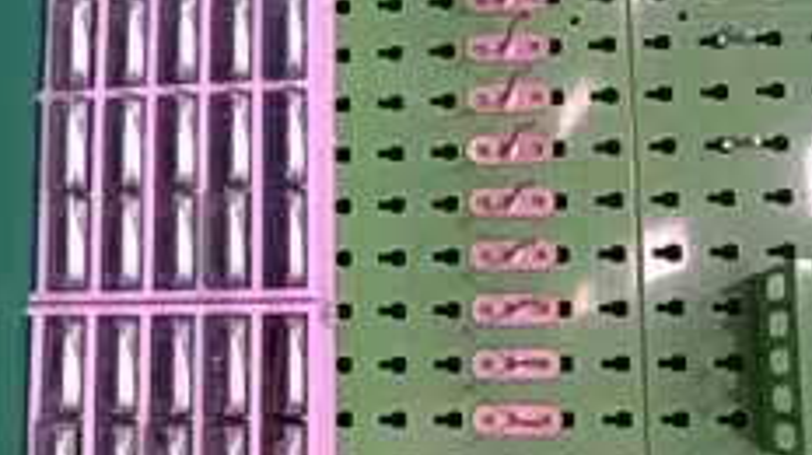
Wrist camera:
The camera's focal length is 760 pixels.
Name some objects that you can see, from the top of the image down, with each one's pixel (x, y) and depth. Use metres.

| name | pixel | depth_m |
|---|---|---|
| pink pegboard hook | [526, 145] | 0.703 |
| pink pegboard hook | [526, 201] | 0.697 |
| pink pegboard hook | [495, 253] | 0.696 |
| pink pegboard hook | [491, 309] | 0.692 |
| pink pegboard hook | [509, 362] | 0.685 |
| pink pegboard hook | [491, 418] | 0.681 |

